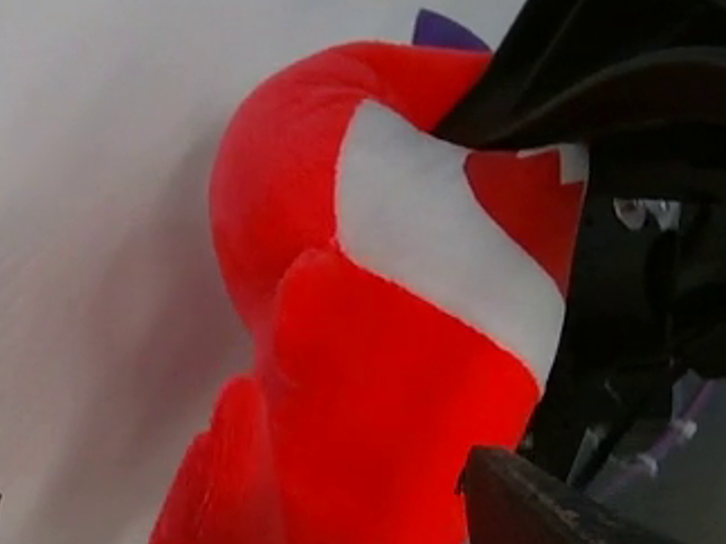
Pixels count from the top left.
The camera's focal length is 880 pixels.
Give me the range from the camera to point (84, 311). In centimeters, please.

Approx. 30.1 cm.

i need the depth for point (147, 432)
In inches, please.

Approx. 12.1 in.

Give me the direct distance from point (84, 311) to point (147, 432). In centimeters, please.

Approx. 4.9 cm.

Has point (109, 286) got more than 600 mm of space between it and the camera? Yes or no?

No.

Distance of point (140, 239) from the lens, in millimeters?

Approx. 323 mm.

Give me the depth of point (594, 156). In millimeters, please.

Approx. 237 mm.

